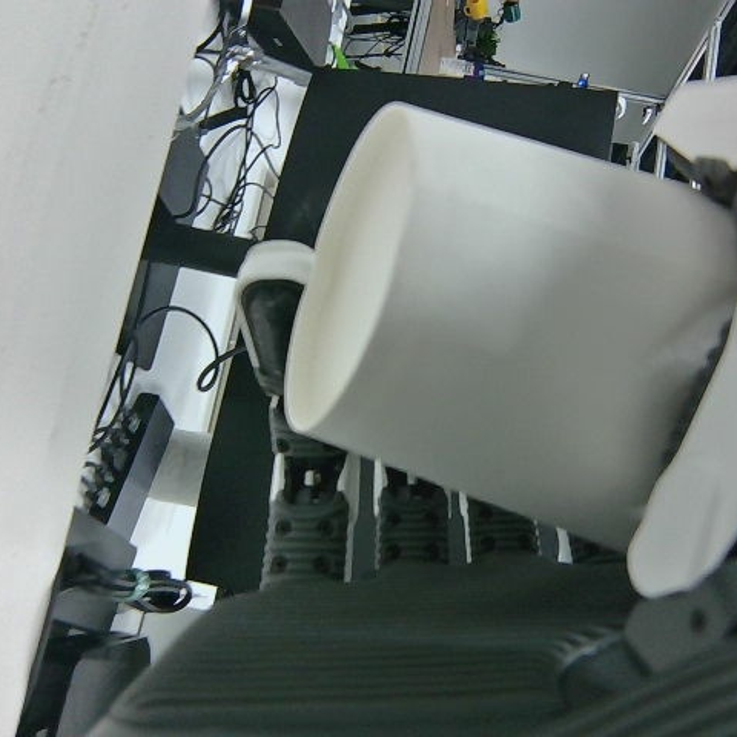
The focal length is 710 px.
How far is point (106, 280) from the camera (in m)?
0.45
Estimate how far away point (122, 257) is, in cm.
45.8
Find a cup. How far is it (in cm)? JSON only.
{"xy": [518, 300], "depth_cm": 10.4}
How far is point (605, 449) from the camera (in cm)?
11.0
